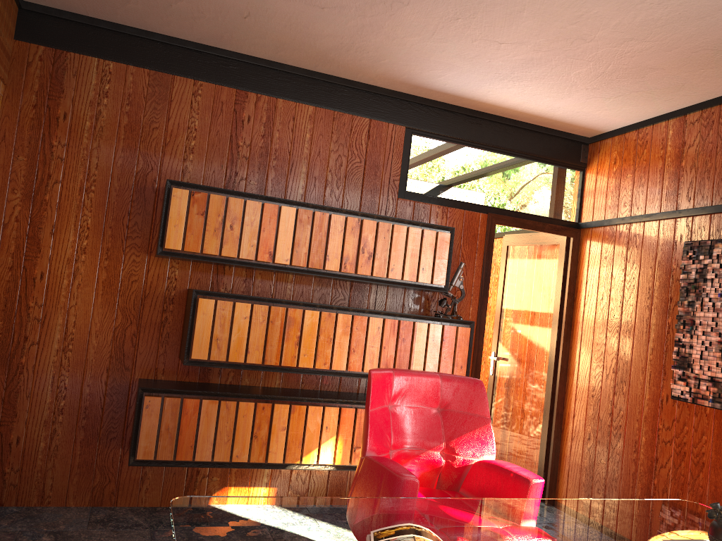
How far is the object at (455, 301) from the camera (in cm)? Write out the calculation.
Edges: (461, 261), (452, 318)
Actual size ≈ 35.1 cm
Size in the image = √((461 - 452)² + (318 - 261)²) = 58 px
Focal length ≈ 630 px
Depth = focal length × actual size / size in the image = 630 × 35.1 / 58 = 381.3 cm
